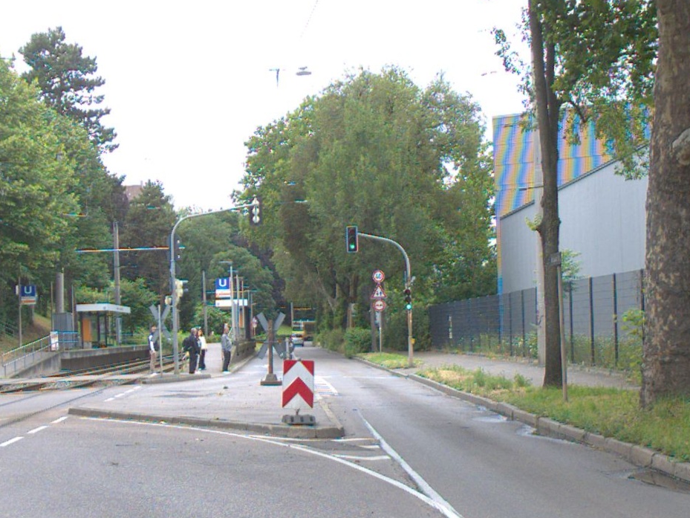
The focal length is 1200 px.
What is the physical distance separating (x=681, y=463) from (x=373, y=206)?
164 feet

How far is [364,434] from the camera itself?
18.7m

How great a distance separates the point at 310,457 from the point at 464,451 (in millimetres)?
2492

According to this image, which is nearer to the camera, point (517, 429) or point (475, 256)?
point (517, 429)

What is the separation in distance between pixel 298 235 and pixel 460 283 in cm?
1084

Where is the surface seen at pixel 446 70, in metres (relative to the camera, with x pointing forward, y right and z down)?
(73.31, 6.08, -10.77)

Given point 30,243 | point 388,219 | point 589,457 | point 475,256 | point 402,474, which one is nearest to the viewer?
point 402,474

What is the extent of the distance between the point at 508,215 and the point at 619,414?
4870cm

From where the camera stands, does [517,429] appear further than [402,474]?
Yes

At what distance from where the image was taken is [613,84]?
80.7 ft

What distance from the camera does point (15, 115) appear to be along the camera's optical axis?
57.1 metres

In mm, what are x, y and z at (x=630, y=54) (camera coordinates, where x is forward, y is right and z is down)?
(24649, 5750, -3904)

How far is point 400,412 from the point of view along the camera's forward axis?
24138 mm

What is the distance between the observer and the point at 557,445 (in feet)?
57.4

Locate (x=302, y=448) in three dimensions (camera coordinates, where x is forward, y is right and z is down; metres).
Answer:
(16.24, -0.58, 2.46)

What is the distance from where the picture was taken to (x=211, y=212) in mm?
42742

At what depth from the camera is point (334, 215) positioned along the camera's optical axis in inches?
2555

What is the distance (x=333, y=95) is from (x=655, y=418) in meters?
59.1

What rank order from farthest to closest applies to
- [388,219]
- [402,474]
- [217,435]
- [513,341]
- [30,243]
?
[388,219], [30,243], [513,341], [217,435], [402,474]

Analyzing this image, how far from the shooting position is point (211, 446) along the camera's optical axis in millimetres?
16318

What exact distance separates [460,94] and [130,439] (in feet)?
199

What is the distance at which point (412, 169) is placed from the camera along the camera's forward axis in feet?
233

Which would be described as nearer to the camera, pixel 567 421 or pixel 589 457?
pixel 589 457
